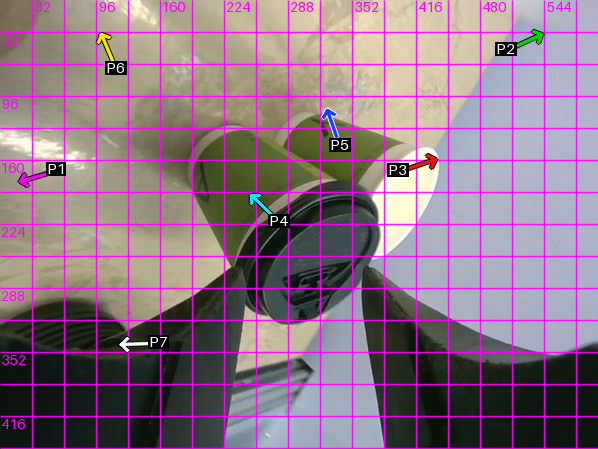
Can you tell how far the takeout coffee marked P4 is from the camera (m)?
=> 0.189 meters
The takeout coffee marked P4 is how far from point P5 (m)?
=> 0.165 meters
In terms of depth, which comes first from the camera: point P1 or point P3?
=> point P1
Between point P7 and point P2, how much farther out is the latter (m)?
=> 0.444 meters
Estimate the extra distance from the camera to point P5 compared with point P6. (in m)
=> 0.143 meters
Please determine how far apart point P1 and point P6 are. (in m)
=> 0.086 meters
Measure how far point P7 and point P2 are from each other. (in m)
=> 0.651 meters
